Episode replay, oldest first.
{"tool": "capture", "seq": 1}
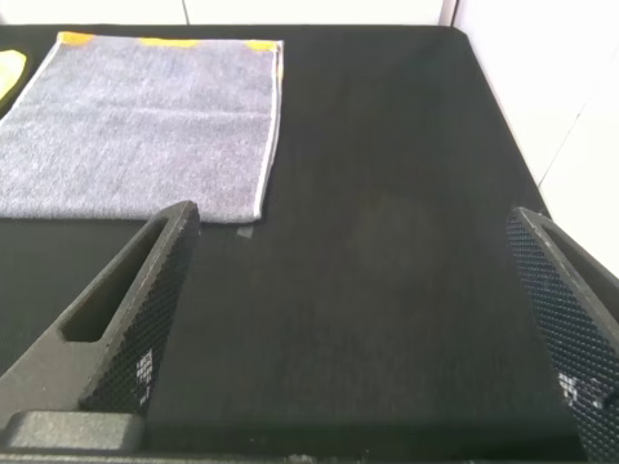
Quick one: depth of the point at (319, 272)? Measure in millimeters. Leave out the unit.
355
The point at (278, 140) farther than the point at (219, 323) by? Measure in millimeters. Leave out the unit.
149
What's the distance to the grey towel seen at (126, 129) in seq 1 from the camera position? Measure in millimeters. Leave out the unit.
477
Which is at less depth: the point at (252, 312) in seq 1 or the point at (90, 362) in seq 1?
point at (90, 362) in seq 1
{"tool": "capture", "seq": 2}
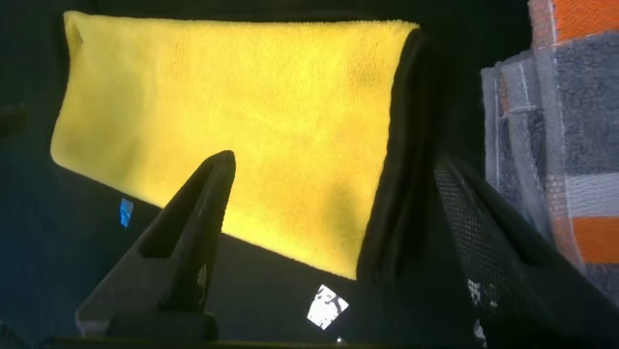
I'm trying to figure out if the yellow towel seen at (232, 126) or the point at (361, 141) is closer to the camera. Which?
point at (361, 141)
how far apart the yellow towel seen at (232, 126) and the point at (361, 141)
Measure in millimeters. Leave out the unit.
89
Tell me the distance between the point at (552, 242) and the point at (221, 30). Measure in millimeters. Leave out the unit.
211
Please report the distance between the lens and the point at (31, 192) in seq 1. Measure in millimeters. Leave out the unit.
416
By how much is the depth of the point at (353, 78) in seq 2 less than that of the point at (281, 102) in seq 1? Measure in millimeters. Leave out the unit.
350
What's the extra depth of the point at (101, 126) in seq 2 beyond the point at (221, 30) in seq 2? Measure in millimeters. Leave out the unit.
55
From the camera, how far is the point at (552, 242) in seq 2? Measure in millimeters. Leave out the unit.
113
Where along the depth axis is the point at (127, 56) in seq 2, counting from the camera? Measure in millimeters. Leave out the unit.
242
